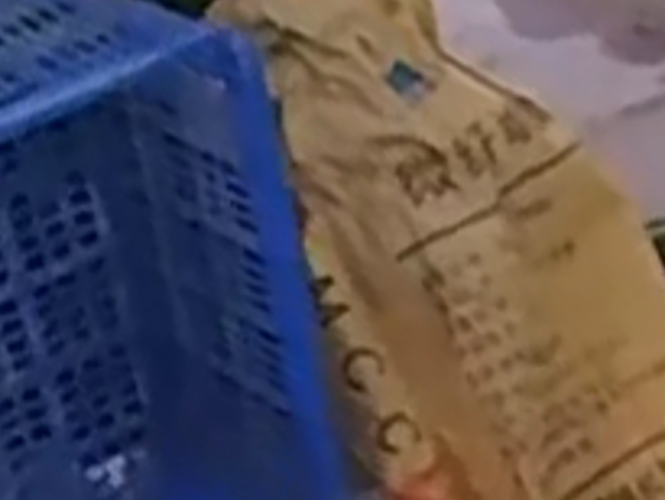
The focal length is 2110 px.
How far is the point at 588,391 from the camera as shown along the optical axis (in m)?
1.893

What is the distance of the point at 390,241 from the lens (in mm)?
1806

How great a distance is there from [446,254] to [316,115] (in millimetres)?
165

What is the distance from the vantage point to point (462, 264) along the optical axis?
1.816m

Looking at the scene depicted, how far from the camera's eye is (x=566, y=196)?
6.113 ft

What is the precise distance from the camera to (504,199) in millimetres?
1819

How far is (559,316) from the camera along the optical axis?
1885 millimetres

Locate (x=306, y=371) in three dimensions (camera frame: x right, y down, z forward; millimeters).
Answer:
(-22, 104, 1815)

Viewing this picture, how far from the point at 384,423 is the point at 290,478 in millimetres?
101

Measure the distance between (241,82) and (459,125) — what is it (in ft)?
0.969

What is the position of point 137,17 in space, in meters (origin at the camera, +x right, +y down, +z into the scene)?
(-0.150, -0.179, 1.661)

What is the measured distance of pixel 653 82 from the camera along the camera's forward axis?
8.901 ft

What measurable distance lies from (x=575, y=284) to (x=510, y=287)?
0.256ft

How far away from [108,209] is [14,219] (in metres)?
0.082

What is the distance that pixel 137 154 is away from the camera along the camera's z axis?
1805 mm

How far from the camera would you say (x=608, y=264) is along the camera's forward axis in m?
1.905

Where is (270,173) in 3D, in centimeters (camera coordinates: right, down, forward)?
(-4.7, -5.9, 163.9)

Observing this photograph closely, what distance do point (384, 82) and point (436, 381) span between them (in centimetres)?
26.0
